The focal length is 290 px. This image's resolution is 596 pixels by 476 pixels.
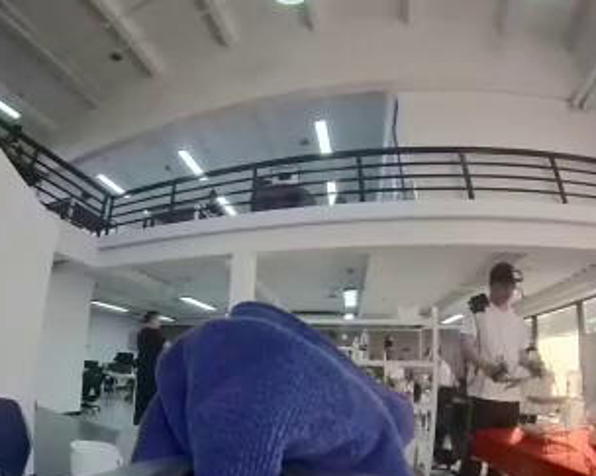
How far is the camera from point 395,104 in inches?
196.47

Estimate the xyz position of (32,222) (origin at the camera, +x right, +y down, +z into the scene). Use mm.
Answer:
(-1832, -220, 1609)

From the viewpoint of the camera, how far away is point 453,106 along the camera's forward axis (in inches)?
161.31

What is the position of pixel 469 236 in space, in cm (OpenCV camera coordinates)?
(177.8, -8.1, 303.6)

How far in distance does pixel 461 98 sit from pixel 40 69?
283.62 inches

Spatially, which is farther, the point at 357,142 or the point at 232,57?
the point at 357,142

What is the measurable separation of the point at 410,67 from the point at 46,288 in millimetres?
5126

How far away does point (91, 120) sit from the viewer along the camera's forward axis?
524.3 cm

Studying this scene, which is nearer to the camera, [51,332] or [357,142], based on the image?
[51,332]

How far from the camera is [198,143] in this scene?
6.333m

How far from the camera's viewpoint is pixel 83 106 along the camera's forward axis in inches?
209.55

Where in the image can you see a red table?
[587,471]

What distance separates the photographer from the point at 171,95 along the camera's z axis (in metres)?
4.898

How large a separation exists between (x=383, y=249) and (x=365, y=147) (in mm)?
3880

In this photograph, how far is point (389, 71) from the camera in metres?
4.242

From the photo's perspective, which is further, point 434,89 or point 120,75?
point 120,75

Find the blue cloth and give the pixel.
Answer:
(255, 398)

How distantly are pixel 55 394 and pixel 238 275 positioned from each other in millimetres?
3920

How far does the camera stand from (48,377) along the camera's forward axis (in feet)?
11.038
